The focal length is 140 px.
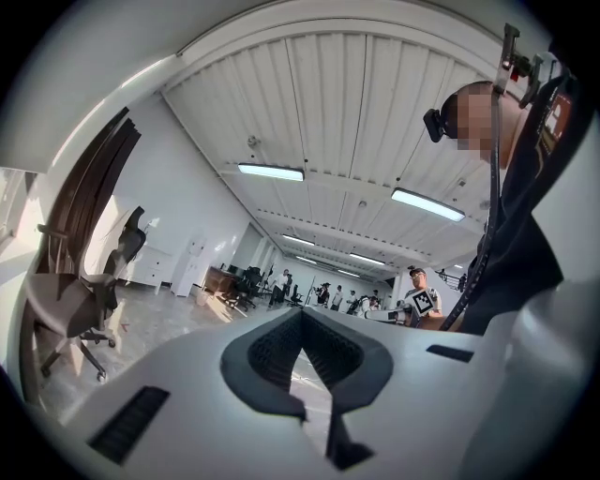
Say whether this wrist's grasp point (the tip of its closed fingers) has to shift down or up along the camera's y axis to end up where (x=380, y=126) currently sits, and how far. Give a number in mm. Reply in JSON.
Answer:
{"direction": "up", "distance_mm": 1372}

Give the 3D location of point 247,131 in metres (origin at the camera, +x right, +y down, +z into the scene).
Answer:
(-0.824, -1.758, 1.869)

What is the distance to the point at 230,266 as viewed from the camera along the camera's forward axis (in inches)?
182.07

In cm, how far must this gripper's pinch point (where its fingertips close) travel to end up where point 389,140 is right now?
206.6

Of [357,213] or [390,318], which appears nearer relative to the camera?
[390,318]

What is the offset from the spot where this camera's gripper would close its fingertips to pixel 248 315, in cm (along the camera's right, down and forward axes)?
(-124.6, 176.6, 303.3)

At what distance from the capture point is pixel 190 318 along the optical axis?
1746 mm

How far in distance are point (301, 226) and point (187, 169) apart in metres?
3.17

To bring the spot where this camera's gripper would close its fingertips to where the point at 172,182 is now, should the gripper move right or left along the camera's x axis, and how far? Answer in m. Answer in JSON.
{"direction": "left", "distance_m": 2.383}

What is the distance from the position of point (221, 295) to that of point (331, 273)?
3779mm

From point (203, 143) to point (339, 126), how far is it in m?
2.54

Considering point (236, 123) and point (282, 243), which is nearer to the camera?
point (236, 123)

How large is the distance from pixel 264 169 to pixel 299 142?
2.204ft

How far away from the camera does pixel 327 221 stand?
12.324 ft

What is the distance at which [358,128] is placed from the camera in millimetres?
1369

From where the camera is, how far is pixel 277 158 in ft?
7.48

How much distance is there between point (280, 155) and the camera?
217.5cm

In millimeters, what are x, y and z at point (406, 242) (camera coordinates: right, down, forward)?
(2784, 26, 3195)

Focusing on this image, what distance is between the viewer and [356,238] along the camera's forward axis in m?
3.82

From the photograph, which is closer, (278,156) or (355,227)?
(278,156)

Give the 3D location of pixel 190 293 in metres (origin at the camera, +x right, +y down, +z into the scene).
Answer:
(-2.522, 1.223, 2.718)

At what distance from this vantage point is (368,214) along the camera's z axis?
2815 mm

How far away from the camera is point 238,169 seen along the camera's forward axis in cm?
262.6

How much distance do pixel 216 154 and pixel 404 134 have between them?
334.3 centimetres

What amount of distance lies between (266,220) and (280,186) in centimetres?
195.8

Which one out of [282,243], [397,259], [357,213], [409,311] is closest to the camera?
[409,311]

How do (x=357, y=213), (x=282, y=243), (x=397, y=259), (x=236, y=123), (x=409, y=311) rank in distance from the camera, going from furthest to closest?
(x=282, y=243)
(x=397, y=259)
(x=357, y=213)
(x=236, y=123)
(x=409, y=311)
